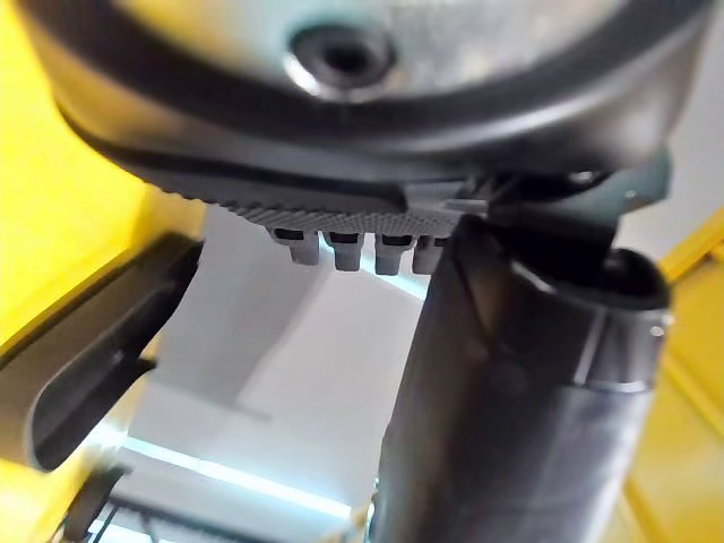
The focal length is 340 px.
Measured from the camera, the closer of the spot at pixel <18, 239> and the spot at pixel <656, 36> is the spot at pixel <656, 36>.
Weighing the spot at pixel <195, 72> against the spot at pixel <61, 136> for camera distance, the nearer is the spot at pixel <195, 72>.
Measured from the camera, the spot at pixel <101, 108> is 0.047 m away.
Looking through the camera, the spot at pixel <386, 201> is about 0.063 m away.
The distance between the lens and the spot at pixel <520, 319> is 0.049 m.
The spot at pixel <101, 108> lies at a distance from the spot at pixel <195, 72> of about 0.015 m.
